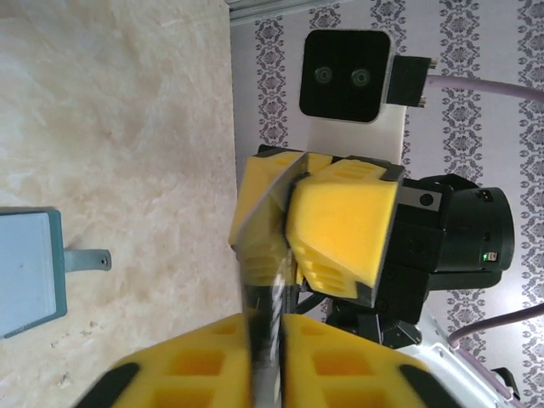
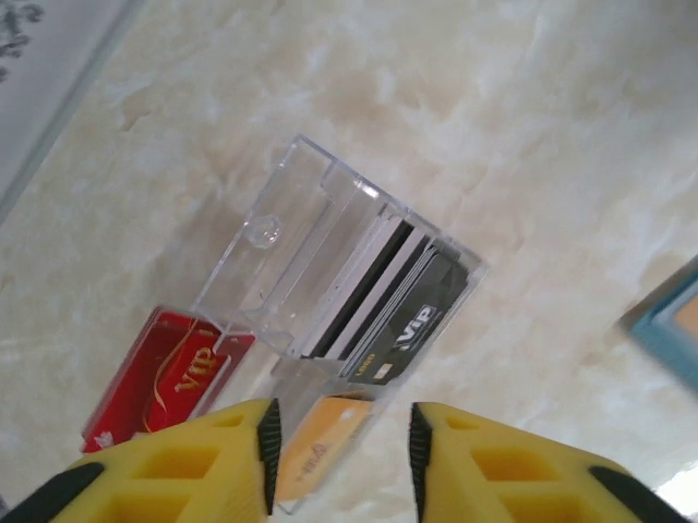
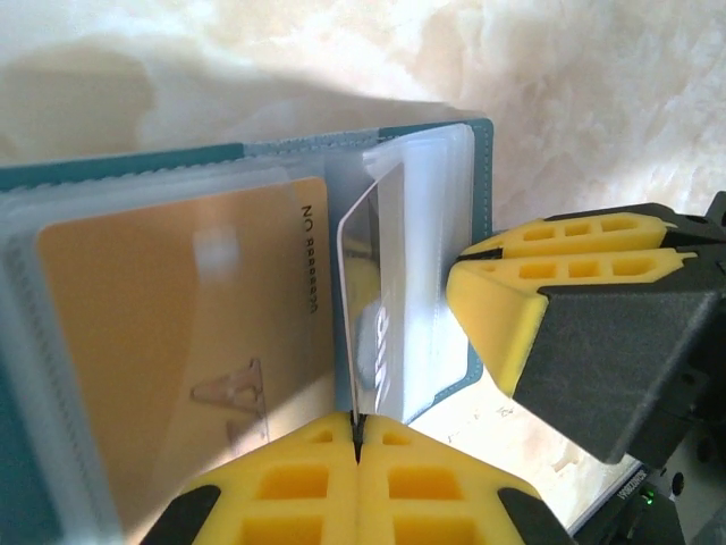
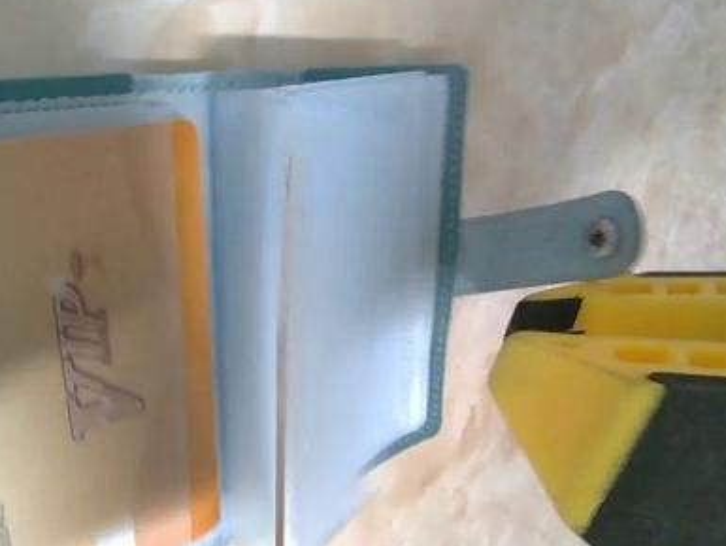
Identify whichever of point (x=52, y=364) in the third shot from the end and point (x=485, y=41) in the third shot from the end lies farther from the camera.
point (x=52, y=364) in the third shot from the end
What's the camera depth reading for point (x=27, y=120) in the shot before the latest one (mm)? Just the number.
82
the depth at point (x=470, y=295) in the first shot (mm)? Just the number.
661
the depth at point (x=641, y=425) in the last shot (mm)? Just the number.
138
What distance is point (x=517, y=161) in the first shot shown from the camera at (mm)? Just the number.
634
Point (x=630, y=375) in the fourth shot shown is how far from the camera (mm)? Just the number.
142
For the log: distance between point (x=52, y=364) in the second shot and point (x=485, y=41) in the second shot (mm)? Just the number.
435
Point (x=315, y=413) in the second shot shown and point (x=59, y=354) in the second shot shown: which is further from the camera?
point (x=59, y=354) in the second shot shown
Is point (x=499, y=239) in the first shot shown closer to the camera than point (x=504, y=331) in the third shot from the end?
yep
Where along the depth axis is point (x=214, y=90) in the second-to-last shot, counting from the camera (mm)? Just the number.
100
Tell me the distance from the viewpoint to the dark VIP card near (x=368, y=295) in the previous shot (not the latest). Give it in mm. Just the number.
121
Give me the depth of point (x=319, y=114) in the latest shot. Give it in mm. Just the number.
151
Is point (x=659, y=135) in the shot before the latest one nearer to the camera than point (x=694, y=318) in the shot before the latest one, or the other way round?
point (x=694, y=318) in the shot before the latest one
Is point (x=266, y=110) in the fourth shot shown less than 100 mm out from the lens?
nope
